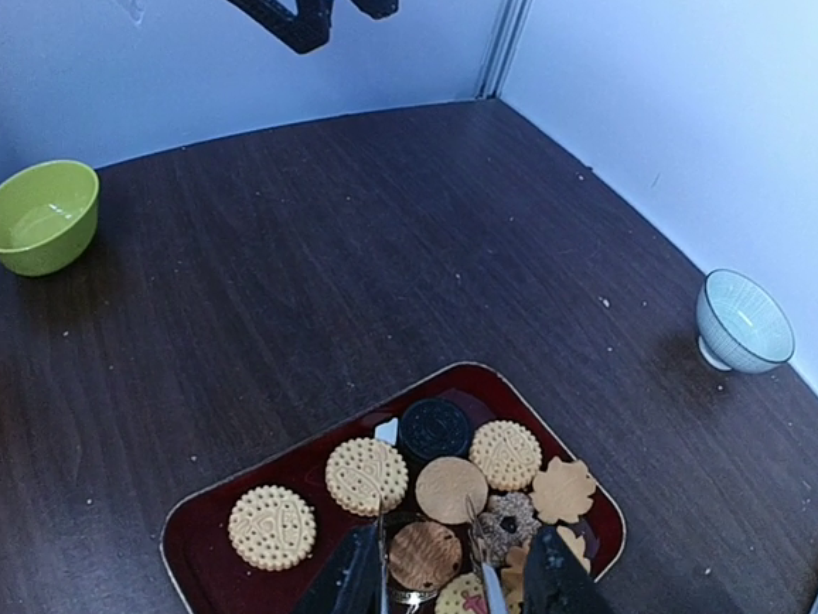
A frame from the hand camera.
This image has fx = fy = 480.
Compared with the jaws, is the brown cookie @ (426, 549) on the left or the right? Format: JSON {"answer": "left"}
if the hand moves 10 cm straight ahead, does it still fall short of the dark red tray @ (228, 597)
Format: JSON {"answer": false}
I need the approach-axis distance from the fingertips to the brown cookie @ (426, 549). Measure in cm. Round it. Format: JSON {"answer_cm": 10}
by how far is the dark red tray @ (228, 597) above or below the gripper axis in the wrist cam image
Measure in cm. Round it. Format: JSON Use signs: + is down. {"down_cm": 14}
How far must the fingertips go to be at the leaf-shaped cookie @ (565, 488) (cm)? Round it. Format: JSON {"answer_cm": 21}
